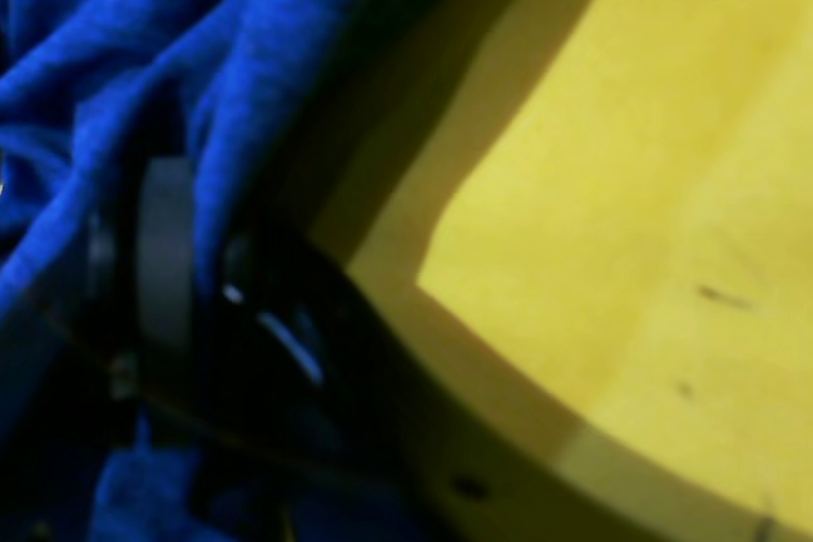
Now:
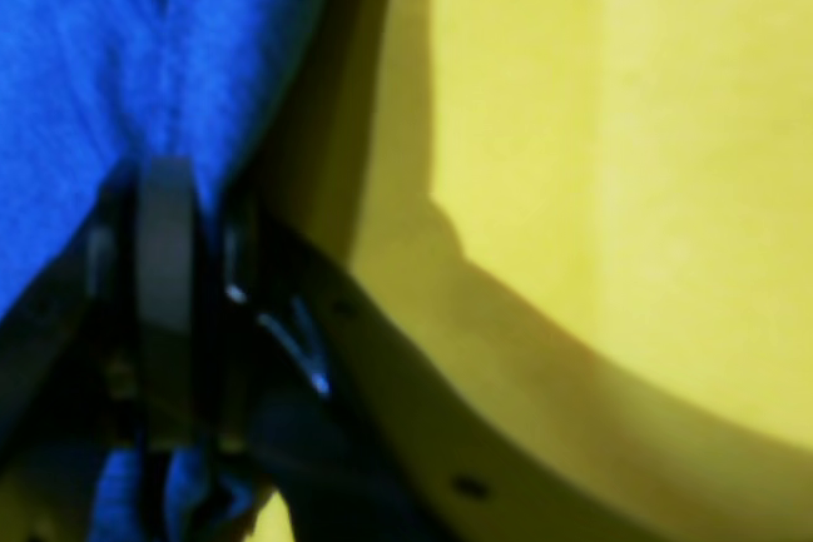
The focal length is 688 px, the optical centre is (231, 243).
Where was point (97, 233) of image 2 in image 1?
on the gripper
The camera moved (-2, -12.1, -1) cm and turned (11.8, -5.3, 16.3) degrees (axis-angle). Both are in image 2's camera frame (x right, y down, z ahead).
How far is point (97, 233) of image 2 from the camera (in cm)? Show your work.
Match in image 1: it moves with the camera, so can't triangulate
Depth by eye ≈ 9.5 cm
